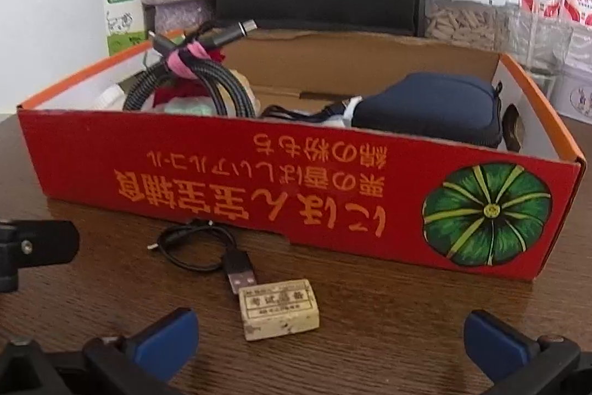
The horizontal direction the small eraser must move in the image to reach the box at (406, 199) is right.
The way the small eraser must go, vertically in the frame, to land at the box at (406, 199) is up.
